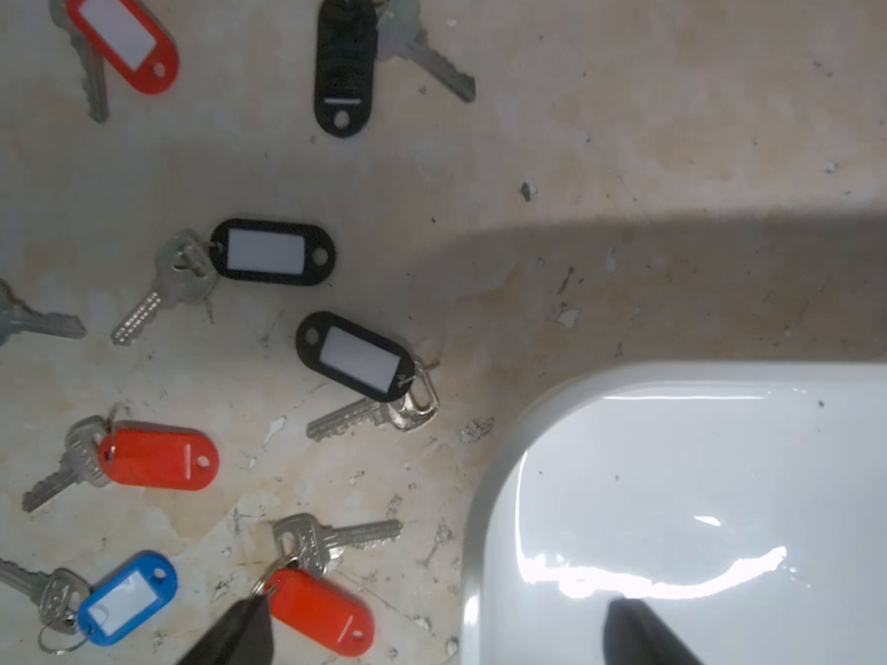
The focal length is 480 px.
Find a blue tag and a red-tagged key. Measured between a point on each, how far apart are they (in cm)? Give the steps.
Blue tag: pixel (130, 597), depth ≈ 20.1 cm
Red-tagged key: pixel (107, 11), depth ≈ 18.4 cm
Offset in the image plane ≈ 21.8 cm
Depth offset = 20.1 − 18.4 = 1.7 cm
Distance = √(offset in the image plane² + depth offset²) = √(21.8² + 1.7²) = 21.9 cm
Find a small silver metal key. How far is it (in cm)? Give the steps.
Position in the image: (183, 280)
Edge pixels: (113, 342), (205, 250)
Span in pixels = √((205 − 113)² + (342 − 250)²) = 130 px
True span ≈ 5.3 cm
Distance from the camera = focal length × true span ÷ span in pixels = 480 × 5.3 ÷ 130 = 19.6 cm
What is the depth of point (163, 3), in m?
0.184
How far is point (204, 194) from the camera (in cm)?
18.8
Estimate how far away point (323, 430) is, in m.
0.190
